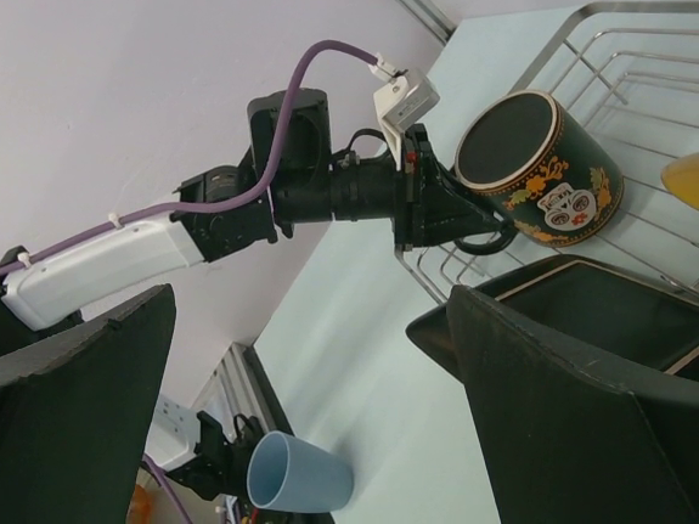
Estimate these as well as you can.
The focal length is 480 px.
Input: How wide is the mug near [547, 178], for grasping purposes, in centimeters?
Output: 9.3 cm
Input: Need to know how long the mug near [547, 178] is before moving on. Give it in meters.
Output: 0.147 m
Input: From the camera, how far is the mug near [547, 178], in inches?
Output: 15.1 in
